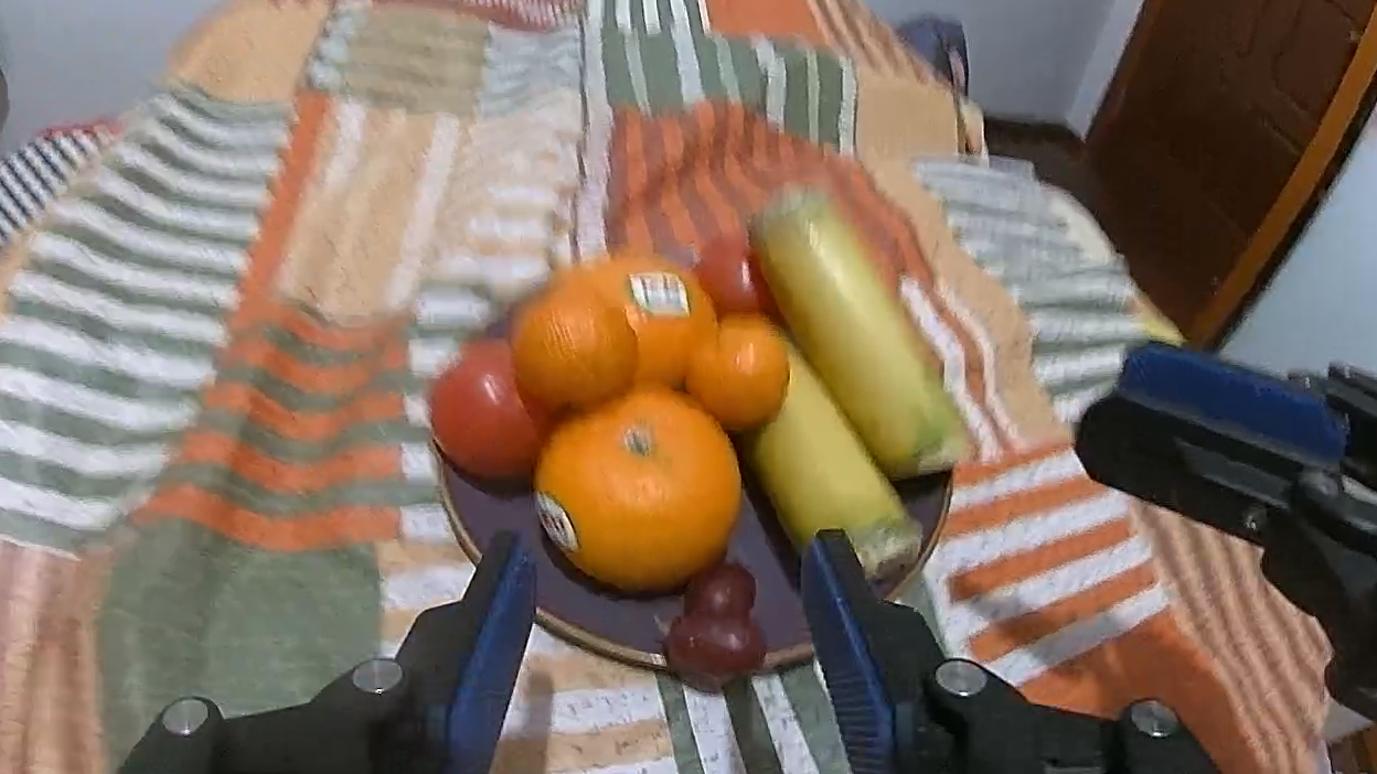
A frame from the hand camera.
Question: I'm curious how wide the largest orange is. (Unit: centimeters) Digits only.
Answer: 6.1

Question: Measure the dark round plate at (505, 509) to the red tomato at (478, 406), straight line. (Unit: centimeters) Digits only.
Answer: 3.6

